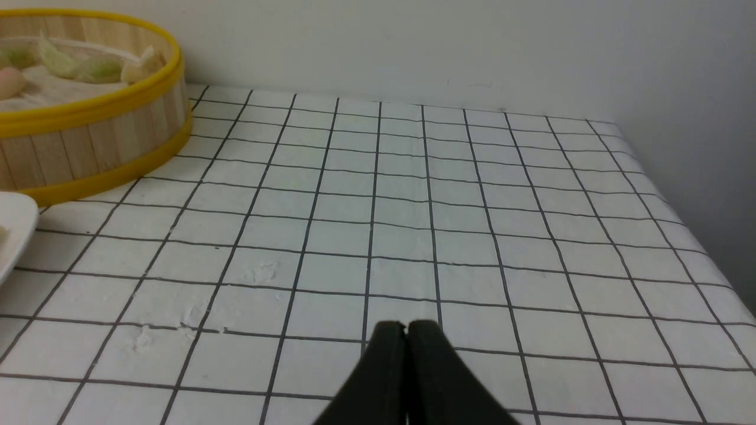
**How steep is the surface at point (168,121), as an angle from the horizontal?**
about 90°

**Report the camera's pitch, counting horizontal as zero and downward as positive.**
about 34°

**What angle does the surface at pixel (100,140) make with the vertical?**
about 0°

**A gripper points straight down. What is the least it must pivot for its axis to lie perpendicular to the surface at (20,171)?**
about 90°

